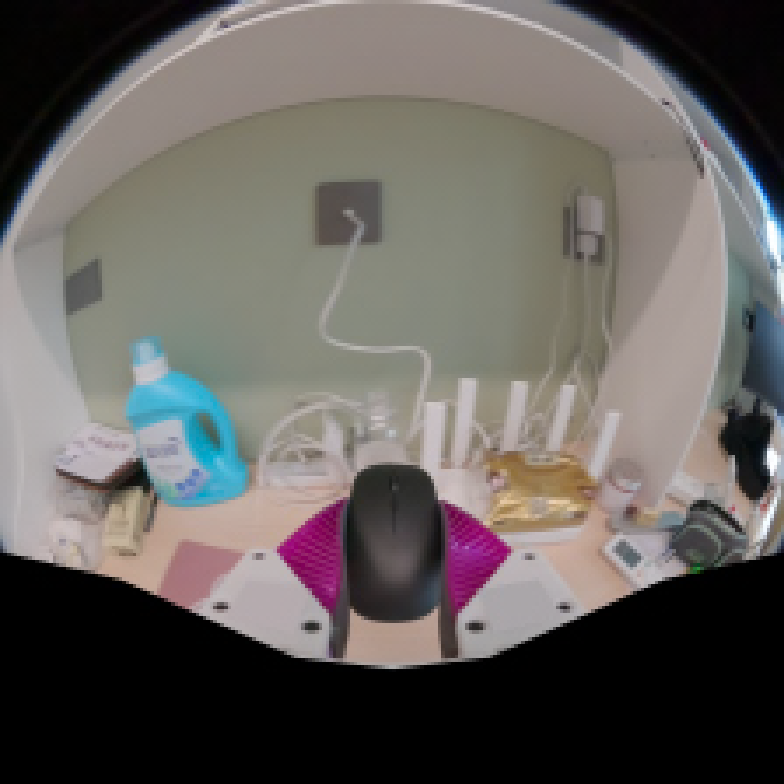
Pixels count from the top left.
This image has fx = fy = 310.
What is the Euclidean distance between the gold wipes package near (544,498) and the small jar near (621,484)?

Around 16.0 cm, point to point.

